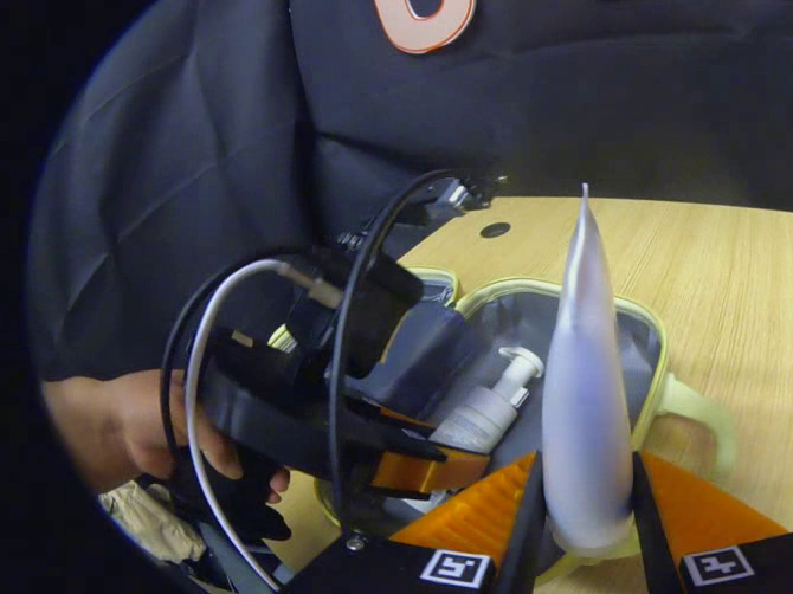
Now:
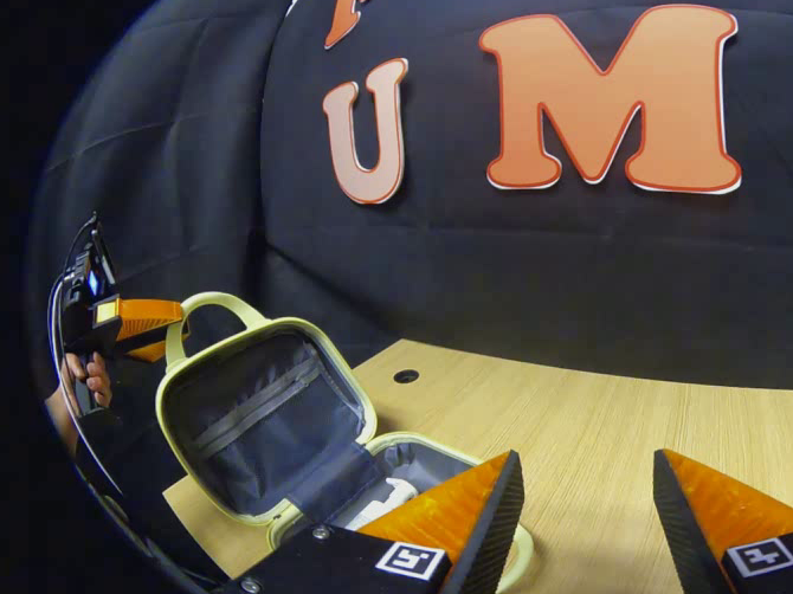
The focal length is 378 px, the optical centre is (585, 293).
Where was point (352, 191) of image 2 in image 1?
[410, 44]
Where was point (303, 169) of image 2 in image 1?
[346, 50]
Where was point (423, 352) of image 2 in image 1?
[511, 203]
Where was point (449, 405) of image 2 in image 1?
[552, 252]
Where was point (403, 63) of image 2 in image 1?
out of view
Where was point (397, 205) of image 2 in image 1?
[469, 40]
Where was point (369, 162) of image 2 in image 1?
[430, 9]
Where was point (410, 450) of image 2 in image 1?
[515, 305]
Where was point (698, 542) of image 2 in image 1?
on the gripper
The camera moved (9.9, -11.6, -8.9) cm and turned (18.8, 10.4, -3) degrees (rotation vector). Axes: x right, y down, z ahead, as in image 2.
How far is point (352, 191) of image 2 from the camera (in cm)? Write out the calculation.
Same point in image 1: (410, 44)
Lens distortion: too large to triangulate
Depth by eye ≈ 64.9 cm
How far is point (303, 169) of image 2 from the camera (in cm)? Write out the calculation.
Same point in image 1: (346, 50)
Lens distortion: too large to triangulate
Depth by eye ≈ 67.9 cm
